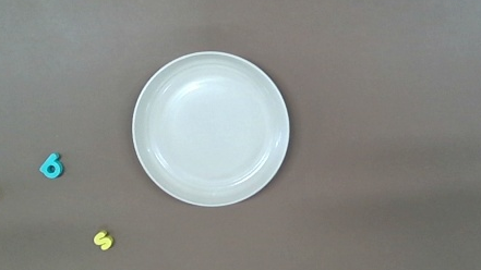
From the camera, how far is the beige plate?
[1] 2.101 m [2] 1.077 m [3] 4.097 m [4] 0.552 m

[4] 0.552 m

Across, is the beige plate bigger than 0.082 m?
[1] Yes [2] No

[1] Yes

